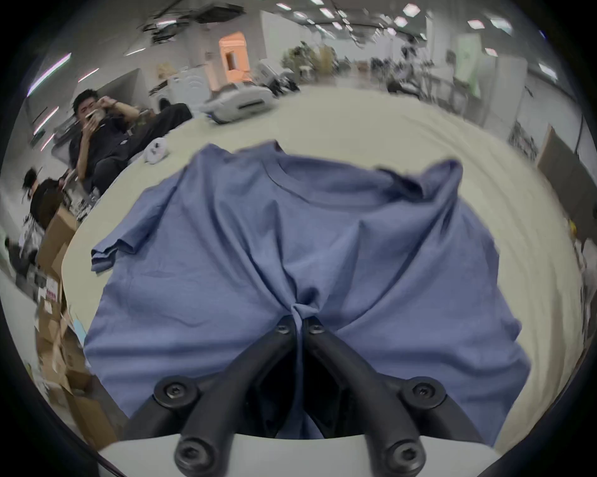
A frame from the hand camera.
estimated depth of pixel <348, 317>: 11.1cm
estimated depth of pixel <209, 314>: 11.7cm
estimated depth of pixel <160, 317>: 11.4cm
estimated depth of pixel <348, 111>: 32.5cm
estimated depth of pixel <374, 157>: 20.7cm
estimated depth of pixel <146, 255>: 15.5cm
